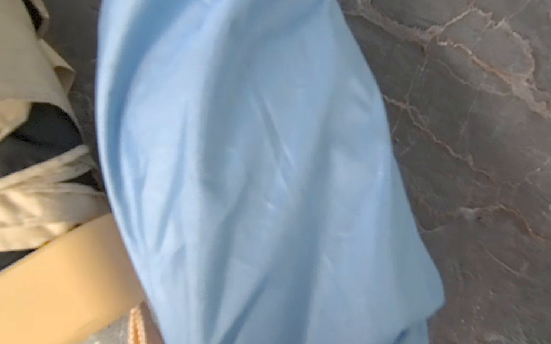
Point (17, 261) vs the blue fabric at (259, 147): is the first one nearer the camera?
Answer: No.
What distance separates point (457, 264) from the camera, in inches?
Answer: 5.0 inches.
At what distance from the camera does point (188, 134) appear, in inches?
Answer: 2.5 inches.
